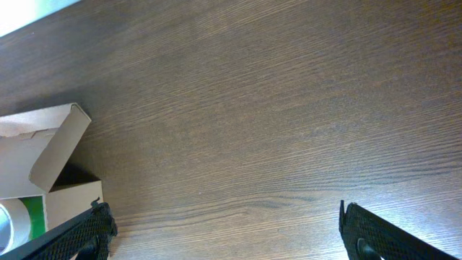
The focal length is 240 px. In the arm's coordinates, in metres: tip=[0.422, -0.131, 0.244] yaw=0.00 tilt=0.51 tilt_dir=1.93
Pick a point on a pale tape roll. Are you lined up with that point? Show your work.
Pale tape roll: at (15, 219)
Spot straight below the gripper: (263, 160)
Error right in the picture ≈ -0.361 m
Error up in the picture ≈ -0.088 m
Picture right, in the arm's axes = (cos(yaw), sin(yaw)) = (cos(0.00), sin(0.00)) = (1.000, 0.000)
Picture up, in the arm's axes = (-sin(yaw), cos(yaw)) = (0.000, 1.000)
Move = error right * picture right + error up * picture up = -0.361 * (1.000, 0.000) + (-0.088) * (0.000, 1.000) = (-0.361, -0.088) m
New position = tip + move = (0.422, -0.131) + (-0.361, -0.088) = (0.061, -0.219) m
Length of the move = sqrt((-0.361)^2 + (-0.088)^2) = 0.372 m
Lined up (within 0.02 m)? 0.372 >= 0.02, so no
